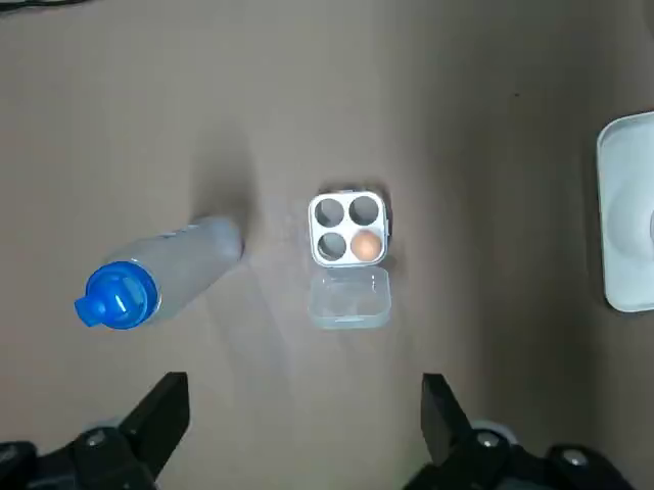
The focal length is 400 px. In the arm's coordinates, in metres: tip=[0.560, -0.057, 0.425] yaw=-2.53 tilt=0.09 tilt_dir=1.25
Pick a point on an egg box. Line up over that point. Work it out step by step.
Egg box: pixel (349, 228)
Going straight down, the gripper lands at: (349, 234)
Gap right in the image ≈ 0.000 m
Gap up in the image ≈ 0.009 m
Image right, in the arm's axes = (cos(yaw), sin(yaw)) = (cos(-2.53), sin(-2.53)) = (-0.819, -0.574)
Image up, in the arm's axes = (-sin(yaw), cos(yaw)) = (0.574, -0.819)
Move = gap right * image right + gap up * image up = 0.000 * (-0.819, -0.574) + 0.009 * (0.574, -0.819) = (0.005, -0.007) m
New position = tip + move = (0.560, -0.057) + (0.005, -0.007) = (0.565, -0.064) m
Distance to move = sqrt(0.005^2 + (-0.007)^2) = 0.009 m
Already lined up (within 0.02 m)? 0.009 < 0.02, so yes
